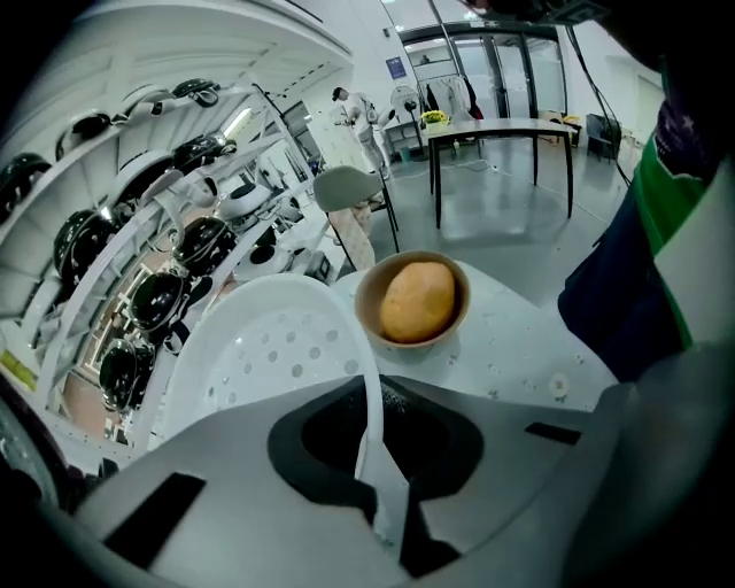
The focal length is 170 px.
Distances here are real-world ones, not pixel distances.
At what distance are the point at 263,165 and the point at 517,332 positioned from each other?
6341 mm

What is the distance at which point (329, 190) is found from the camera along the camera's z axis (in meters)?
0.96

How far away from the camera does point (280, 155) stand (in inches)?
147.93

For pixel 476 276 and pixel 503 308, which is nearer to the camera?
pixel 503 308

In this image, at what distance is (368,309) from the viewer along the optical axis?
0.19m

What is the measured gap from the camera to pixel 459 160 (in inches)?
92.81

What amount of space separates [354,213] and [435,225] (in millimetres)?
808

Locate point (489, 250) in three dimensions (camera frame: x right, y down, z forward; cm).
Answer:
(91.4, -31.6, 114.5)

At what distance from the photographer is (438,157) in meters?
1.05

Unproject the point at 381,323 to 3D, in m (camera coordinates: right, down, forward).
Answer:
(0.013, 0.032, 0.178)

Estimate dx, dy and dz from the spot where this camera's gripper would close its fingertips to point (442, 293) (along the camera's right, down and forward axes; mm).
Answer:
(61, -53, 47)

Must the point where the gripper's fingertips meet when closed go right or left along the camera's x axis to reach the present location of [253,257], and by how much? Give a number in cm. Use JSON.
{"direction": "left", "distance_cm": 79.1}

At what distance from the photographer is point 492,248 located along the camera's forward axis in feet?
3.77

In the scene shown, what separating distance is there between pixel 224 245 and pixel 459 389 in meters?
1.06

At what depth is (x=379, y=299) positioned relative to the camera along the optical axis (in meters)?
0.20

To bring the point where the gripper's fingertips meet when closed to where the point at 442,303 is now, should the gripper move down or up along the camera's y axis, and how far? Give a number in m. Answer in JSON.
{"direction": "up", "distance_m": 0.043}

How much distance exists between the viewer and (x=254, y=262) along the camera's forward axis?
102.5 centimetres

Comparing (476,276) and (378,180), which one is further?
(378,180)

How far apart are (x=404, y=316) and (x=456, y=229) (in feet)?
5.12

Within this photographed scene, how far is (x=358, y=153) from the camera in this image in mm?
3270

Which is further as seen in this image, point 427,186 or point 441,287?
point 427,186

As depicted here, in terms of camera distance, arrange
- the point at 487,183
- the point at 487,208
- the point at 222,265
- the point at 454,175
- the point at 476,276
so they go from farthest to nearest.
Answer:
the point at 454,175 > the point at 487,183 > the point at 487,208 > the point at 222,265 > the point at 476,276

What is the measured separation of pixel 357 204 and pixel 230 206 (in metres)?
0.83

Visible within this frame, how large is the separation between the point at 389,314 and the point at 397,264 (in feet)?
0.24

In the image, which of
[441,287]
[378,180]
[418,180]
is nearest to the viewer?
[441,287]

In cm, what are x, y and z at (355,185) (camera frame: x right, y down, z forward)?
(-8.3, -65.1, 95.4)

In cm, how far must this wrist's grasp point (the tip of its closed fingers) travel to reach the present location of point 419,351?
8.9
